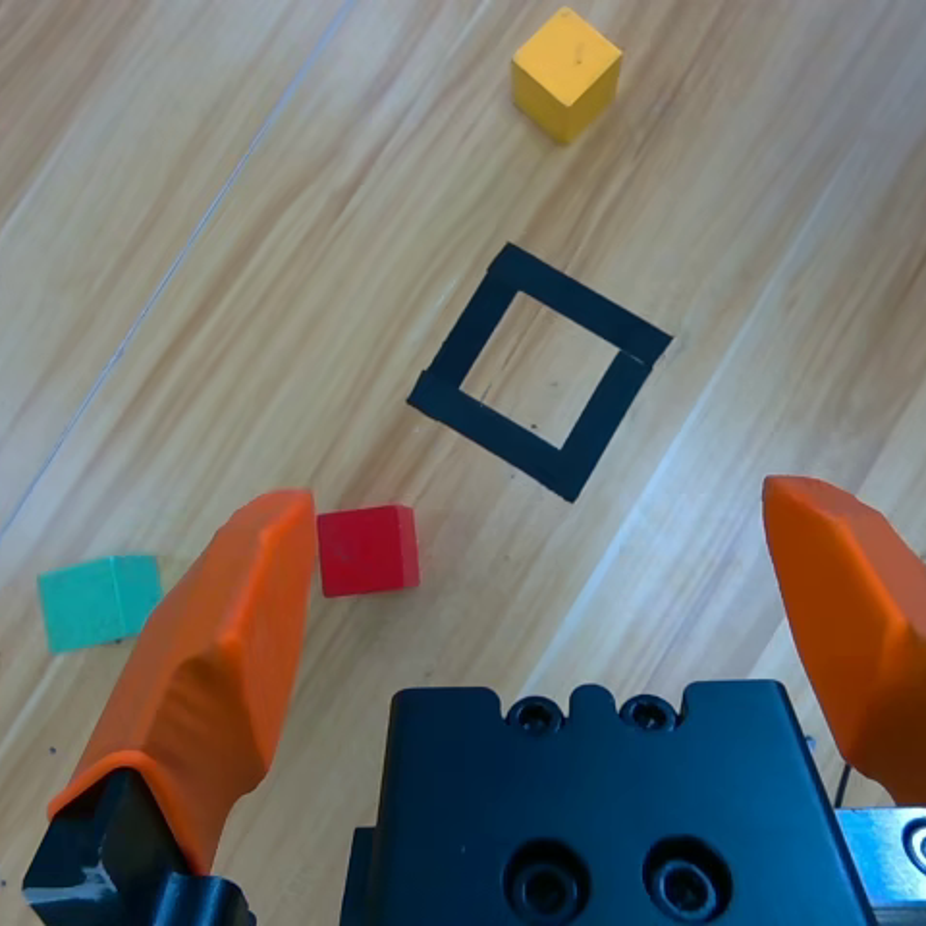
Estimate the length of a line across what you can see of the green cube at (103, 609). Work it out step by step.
Real span: about 4.1 cm
Edge pixels: (94, 560), (110, 643)
Span in the image = sqrt((110 - 94)^2 + (643 - 560)^2) = 85 px
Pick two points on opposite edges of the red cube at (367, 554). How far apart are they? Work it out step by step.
Real span: about 3.9 cm
Edge pixels: (363, 510), (372, 592)
Span in the image = sqrt((372 - 363)^2 + (592 - 510)^2) = 82 px
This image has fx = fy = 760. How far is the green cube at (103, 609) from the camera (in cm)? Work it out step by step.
Distance = focal length * real span / span in the image = 760 * 4.1 / 85 = 36.7 cm
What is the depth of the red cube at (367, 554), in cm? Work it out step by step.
Distance = focal length * real span / span in the image = 760 * 3.9 / 82 = 36.1 cm
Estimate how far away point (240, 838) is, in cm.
38.7
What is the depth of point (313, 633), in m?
0.40
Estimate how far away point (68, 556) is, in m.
0.41
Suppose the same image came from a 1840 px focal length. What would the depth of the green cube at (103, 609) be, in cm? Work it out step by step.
Distance = focal length * real span / span in the image = 1840 * 4.1 / 85 = 88.8 cm
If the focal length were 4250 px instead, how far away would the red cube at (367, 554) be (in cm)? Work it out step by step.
Distance = focal length * real span / span in the image = 4250 * 3.9 / 82 = 202.1 cm
